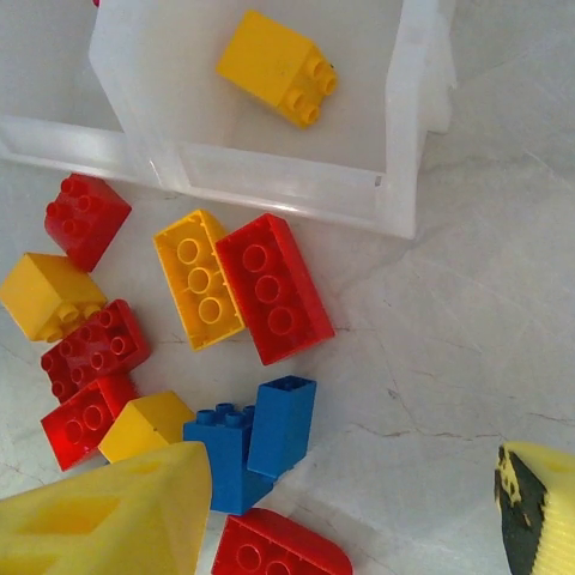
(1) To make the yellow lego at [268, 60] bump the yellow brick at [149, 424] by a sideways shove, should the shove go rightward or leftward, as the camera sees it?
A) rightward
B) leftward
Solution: B) leftward
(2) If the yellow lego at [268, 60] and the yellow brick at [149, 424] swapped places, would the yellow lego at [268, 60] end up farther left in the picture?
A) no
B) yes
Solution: B) yes
